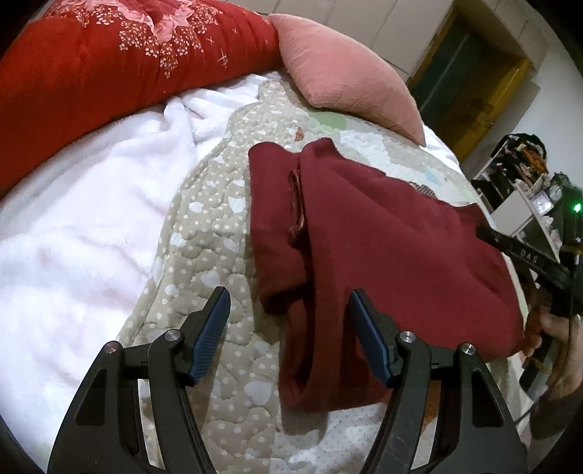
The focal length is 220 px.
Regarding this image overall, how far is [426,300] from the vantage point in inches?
5.13

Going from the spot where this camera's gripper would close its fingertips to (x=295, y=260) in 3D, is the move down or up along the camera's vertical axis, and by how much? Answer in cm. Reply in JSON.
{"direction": "up", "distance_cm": 2.2}

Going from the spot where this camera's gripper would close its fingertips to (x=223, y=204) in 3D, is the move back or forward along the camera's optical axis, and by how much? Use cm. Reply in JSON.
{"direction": "forward", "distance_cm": 3.9}

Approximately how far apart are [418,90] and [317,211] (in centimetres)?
325.8

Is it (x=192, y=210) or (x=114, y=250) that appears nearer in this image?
(x=114, y=250)

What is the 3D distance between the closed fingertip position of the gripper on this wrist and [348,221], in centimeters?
6.2

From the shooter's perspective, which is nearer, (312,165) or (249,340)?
(249,340)

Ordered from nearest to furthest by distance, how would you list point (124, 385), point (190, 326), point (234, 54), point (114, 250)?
point (124, 385)
point (190, 326)
point (114, 250)
point (234, 54)

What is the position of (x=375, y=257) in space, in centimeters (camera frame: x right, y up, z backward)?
(5.6, -1.2, -13.7)

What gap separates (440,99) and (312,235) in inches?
134.12

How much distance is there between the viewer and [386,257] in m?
0.138

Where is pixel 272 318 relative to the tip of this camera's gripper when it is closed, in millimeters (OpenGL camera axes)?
(-10, -15, -3)

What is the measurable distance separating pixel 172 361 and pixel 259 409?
0.216 feet

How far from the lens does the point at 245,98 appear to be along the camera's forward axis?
0.306 m

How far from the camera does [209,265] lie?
136mm

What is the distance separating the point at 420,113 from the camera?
8.002 ft

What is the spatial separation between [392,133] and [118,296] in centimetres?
57.0

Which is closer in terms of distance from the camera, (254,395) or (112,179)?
(254,395)

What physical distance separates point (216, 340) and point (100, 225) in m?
0.125

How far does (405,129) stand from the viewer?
0.460 metres

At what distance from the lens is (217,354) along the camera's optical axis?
10.7 cm

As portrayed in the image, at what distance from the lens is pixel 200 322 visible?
0.084m

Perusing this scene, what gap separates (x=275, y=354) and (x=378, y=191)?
0.521 feet

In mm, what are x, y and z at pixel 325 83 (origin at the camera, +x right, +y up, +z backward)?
(61, 257, -304)

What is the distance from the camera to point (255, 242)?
140 mm

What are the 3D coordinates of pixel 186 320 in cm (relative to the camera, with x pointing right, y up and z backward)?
(-4.4, -3.5, -8.4)

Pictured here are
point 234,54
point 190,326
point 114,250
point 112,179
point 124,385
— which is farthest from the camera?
point 234,54
